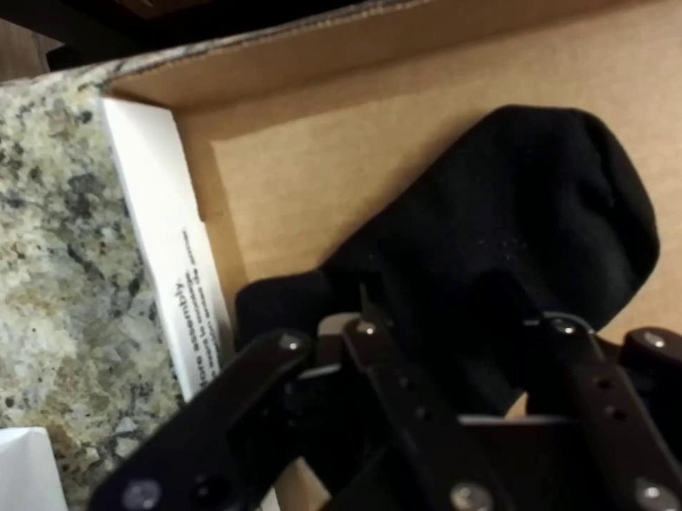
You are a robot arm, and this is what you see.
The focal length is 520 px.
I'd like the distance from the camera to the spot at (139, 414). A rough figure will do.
8in.
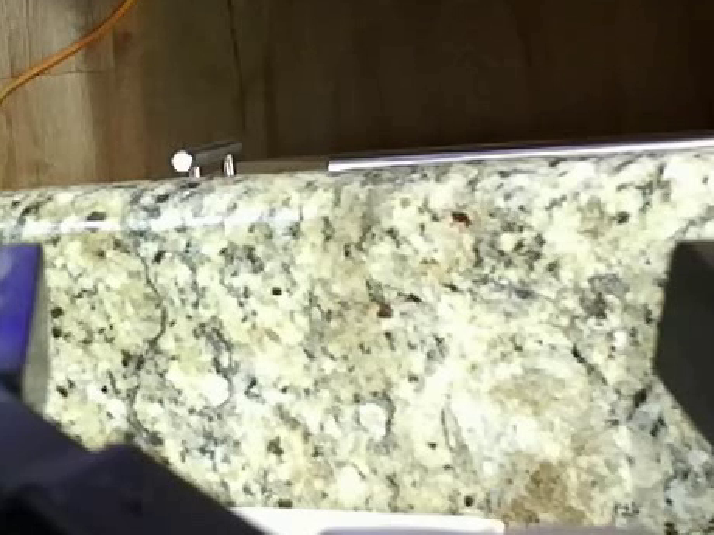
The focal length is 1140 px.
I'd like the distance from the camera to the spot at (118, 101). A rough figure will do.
49in.
